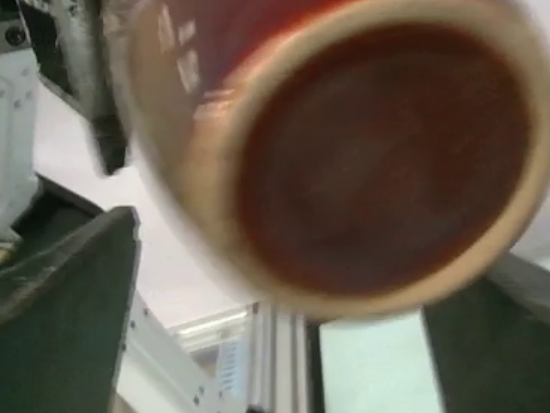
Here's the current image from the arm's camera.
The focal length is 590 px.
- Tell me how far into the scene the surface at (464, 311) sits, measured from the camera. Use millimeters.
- 108mm
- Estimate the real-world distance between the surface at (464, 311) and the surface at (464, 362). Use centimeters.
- 0.9cm
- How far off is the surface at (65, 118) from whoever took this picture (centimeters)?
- 71.9cm
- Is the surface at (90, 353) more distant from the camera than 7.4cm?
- yes
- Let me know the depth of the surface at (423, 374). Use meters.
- 0.677m
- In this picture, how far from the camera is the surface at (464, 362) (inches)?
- 4.3in
